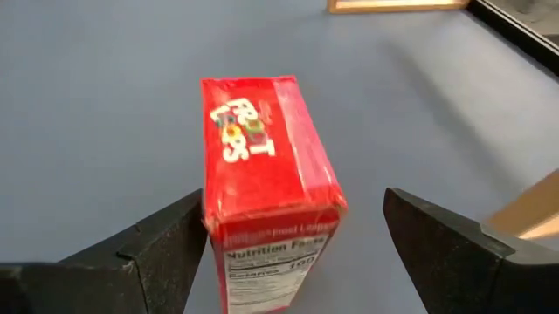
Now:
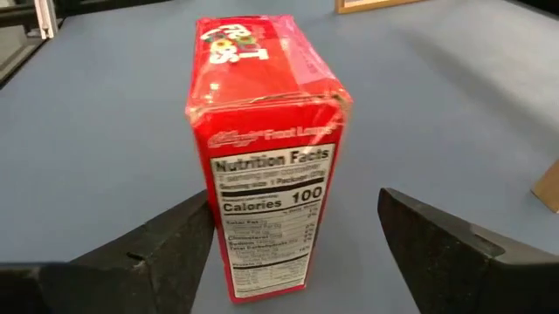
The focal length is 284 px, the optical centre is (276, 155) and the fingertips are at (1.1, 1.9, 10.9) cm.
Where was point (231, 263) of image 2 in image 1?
[229, 302]
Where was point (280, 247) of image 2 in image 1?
[273, 291]
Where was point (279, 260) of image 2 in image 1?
[271, 297]
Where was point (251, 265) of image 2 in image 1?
[246, 302]
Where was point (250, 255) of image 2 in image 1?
[247, 298]
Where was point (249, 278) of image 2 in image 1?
[243, 309]
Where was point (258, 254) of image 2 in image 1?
[253, 297]
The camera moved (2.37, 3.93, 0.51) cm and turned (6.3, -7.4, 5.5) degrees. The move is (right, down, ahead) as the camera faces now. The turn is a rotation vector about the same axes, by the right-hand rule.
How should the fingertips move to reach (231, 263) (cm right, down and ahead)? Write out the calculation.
In image 1: (229, 302)
Lens distortion: small
With the camera's turn undone = (229, 302) rotated by (-6.3, 7.4, -5.5) degrees = (281, 345)
Disparity in y = 345 - 263 = 82 px
Pixels from centre = 345 - 155 = 190 px
Depth = (focal length * move down - pixels from centre * move ahead) / disparity = (284 * 3.93 - 190 * 0.51) / 82 = (1116.12 - 96.9) / 82 = 1019.22 / 82 = 12.4 cm
Right of the camera = (x - centre x) * depth / focal length = (231 - 276) * 12.4 / 284 = -2.0 cm
Down from the camera = (y - centre y) * depth / focal length = (263 - 155) * 12.4 / 284 = 4.7 cm
Offset = (right, down, depth) - fingertips = (-2.0, 4.7, 12.4) - (1.1, 1.9, 10.9) = (-3.1, 2.8, 1.5) cm
Between the fingers? no
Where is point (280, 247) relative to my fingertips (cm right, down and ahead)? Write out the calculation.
In image 1: (273, 291)
Lens distortion: small
With the camera's turn undone = (273, 291) rotated by (-6.3, 7.4, -5.5) degrees = (326, 331)
Disparity in y = 331 - 247 = 84 px
Pixels from centre = 331 - 155 = 176 px
Depth = (focal length * move down - pixels from centre * move ahead) / disparity = (284 * 3.93 - 176 * 0.51) / 84 = (1116.12 - 89.76) / 84 = 1026.36 / 84 = 12.2 cm
Right of the camera = (x - centre x) * depth / focal length = (280 - 276) * 12.2 / 284 = 0.2 cm
Down from the camera = (y - centre y) * depth / focal length = (247 - 155) * 12.2 / 284 = 4.0 cm
Offset = (right, down, depth) - fingertips = (0.2, 4.0, 12.2) - (1.1, 1.9, 10.9) = (-0.9, 2.1, 1.3) cm
Between the fingers? no
